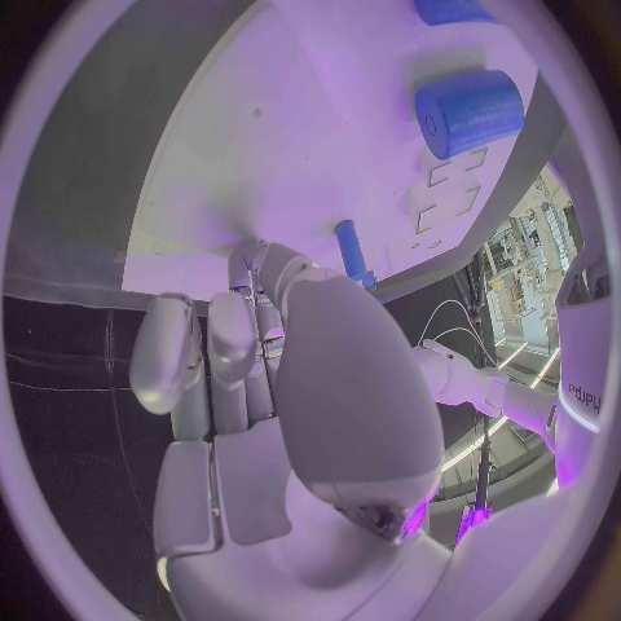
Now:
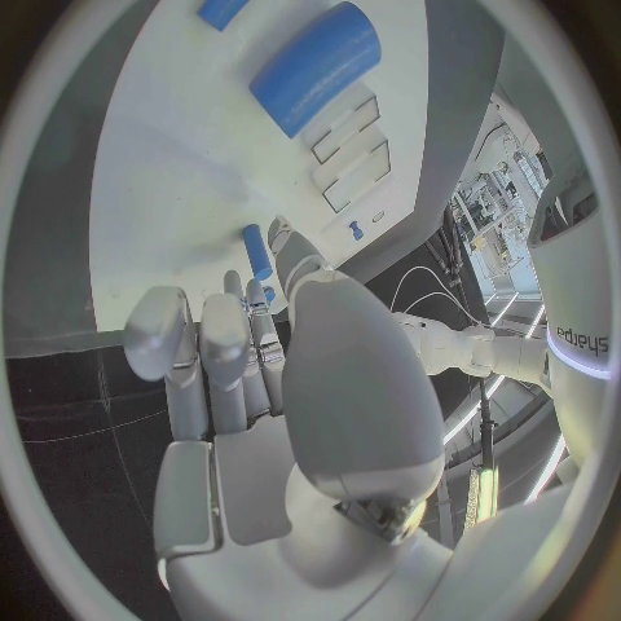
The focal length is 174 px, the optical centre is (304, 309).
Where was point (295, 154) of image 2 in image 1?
[409, 168]
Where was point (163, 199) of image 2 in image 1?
[274, 151]
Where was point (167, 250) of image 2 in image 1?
[246, 215]
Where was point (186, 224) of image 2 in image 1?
[283, 193]
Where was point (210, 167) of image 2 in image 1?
[340, 141]
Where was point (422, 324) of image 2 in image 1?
[450, 355]
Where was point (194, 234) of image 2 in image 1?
[284, 208]
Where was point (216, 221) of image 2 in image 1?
[312, 203]
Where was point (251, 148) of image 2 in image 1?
[383, 143]
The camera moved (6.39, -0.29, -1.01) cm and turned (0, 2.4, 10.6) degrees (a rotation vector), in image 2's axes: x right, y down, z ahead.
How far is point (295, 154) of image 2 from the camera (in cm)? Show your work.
In image 1: (409, 168)
Lens distortion: too large to triangulate
Depth by eye ≈ 11.2 cm
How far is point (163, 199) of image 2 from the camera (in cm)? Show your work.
In image 1: (274, 151)
Lens distortion: too large to triangulate
Depth by eye ≈ 8.6 cm
